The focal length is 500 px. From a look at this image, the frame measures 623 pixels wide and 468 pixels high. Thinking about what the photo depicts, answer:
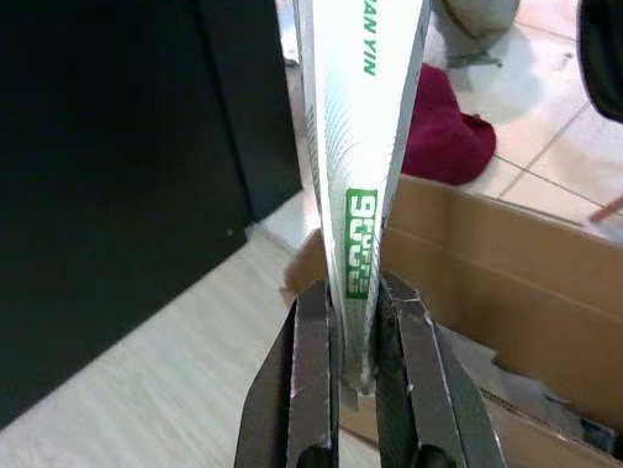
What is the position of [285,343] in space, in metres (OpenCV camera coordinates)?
(-0.004, 0.018, 0.083)

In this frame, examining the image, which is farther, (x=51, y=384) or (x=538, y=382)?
(x=51, y=384)

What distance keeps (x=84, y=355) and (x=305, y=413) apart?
902mm

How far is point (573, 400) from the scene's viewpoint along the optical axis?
67.0 cm

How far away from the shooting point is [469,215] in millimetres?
531

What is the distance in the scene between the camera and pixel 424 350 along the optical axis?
79 mm

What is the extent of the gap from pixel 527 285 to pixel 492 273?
3.9cm

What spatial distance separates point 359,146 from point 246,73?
80.9cm

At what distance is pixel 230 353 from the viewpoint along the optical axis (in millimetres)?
872

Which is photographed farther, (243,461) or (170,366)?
(170,366)

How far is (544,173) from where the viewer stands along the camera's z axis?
108.7 centimetres

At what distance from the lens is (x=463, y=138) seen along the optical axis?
1.023m

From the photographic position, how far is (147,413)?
2.677 ft

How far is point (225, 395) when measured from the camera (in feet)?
2.699

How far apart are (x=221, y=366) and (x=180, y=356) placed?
7.7 centimetres

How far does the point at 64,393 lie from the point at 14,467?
0.408ft

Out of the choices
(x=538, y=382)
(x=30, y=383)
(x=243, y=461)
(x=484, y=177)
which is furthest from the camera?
(x=484, y=177)

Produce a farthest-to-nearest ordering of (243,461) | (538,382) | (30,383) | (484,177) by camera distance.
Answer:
(484,177) > (30,383) > (538,382) > (243,461)

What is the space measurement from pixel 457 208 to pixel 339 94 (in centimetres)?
48.1

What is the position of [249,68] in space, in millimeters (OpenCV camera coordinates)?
(-102, -273, 838)

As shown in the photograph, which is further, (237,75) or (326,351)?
(237,75)

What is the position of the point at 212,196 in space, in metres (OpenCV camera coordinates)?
(-0.176, -0.066, 0.906)

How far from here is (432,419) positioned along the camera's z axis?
0.225ft
